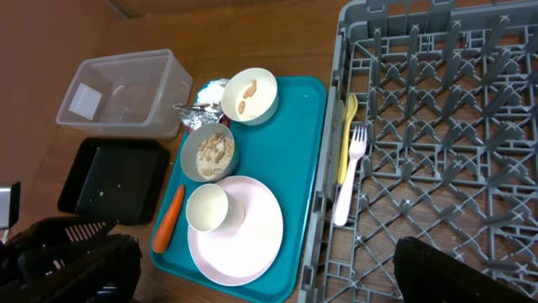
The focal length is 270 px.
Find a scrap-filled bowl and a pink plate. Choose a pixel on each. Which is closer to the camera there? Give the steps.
Scrap-filled bowl: pixel (210, 152), depth ≈ 55.9 cm
Pink plate: pixel (234, 256), depth ≈ 47.6 cm
Compare the depths: 47.6 < 55.9
Closer: pink plate
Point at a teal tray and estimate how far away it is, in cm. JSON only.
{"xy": [279, 143], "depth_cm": 52.1}
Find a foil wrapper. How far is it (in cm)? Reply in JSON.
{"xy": [197, 116], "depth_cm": 56.9}
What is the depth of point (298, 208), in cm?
46.6
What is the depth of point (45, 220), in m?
0.319
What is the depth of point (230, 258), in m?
0.476
